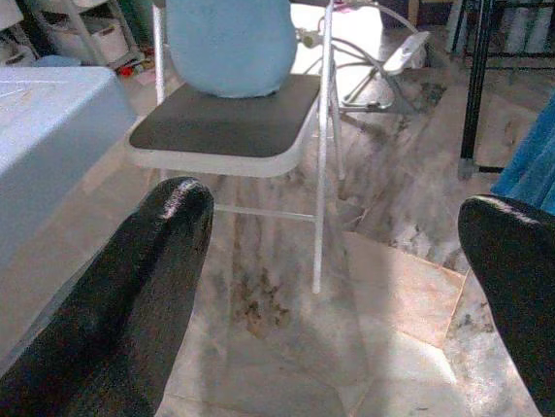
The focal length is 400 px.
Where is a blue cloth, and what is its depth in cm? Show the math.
Position in the image: (231, 32)
Edge pixels: (167, 28), (289, 13)
Size in the image = √((289 - 167)² + (28 - 13)²) = 123 px
True size ≈ 27.7 cm
Depth = focal length × true size / size in the image = 400 × 27.7 / 123 = 90.1 cm
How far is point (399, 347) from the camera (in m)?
0.852
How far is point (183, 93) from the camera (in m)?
0.968
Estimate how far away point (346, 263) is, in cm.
101.5
